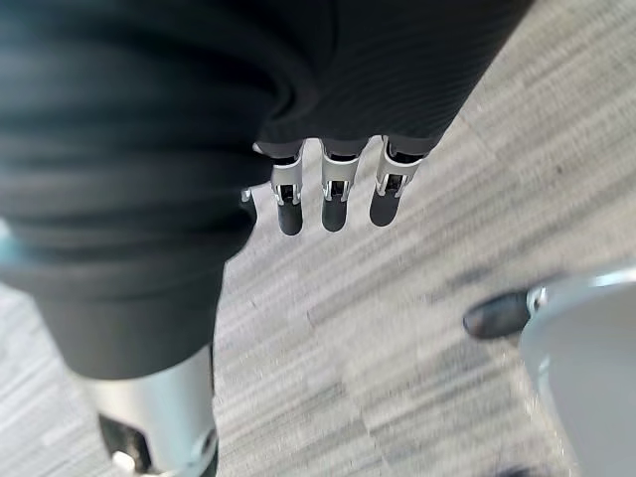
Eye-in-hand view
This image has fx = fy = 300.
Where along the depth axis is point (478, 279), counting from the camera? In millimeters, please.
521mm.
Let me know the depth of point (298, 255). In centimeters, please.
63.7cm.
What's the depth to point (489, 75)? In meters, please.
0.554m.
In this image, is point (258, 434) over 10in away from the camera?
Yes.
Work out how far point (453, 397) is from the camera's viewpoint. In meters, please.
0.516m.
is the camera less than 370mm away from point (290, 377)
No.
